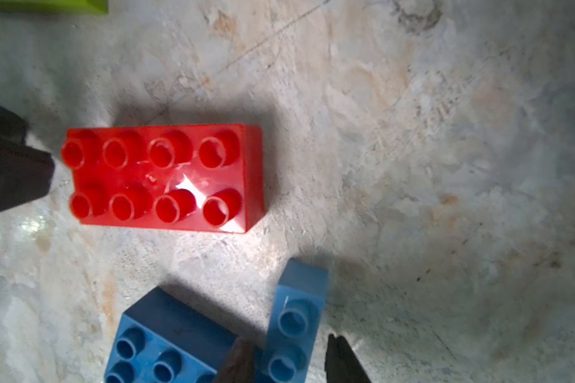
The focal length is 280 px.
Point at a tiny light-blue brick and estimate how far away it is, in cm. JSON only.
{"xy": [303, 287], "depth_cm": 9.1}
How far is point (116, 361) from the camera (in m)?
0.105
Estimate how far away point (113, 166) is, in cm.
8.8
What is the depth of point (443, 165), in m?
0.087
